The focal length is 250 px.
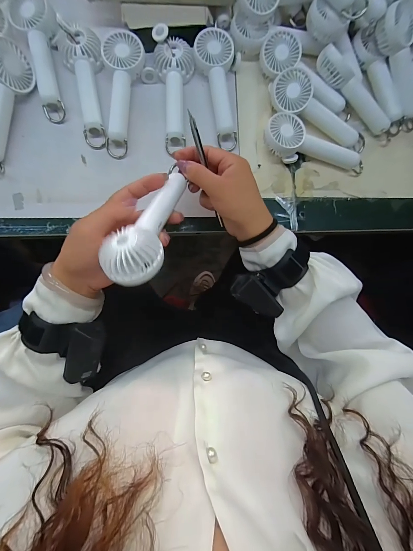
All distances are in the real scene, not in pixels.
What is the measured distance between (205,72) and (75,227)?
30.7cm

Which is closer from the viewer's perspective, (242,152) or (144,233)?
(144,233)

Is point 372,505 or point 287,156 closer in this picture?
point 372,505

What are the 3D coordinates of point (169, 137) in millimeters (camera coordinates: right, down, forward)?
(-52, -196, 361)

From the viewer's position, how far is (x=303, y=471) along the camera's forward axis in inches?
6.91

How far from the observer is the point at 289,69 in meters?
0.357

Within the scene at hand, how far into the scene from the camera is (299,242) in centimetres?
30.0

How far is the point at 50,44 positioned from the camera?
0.351 m

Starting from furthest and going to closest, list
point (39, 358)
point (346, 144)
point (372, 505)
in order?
point (346, 144) > point (39, 358) > point (372, 505)

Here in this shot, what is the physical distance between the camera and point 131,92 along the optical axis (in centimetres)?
36.8

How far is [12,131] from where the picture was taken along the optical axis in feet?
1.134

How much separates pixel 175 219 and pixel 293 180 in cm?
21.3

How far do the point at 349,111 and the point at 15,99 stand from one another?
487 millimetres

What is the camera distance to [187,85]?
386 millimetres

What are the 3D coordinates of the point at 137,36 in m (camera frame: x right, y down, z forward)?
(-0.094, -0.328, 0.349)

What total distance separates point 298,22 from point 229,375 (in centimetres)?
52.5

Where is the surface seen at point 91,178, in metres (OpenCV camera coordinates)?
(-0.162, -0.137, 0.360)

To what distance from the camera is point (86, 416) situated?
7.96 inches

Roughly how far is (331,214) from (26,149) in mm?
448

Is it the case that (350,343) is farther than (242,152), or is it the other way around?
(242,152)

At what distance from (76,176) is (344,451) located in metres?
0.426

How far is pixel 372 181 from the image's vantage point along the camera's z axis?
1.311 feet

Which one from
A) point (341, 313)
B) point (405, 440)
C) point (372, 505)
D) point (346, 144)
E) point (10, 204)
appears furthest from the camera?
point (346, 144)
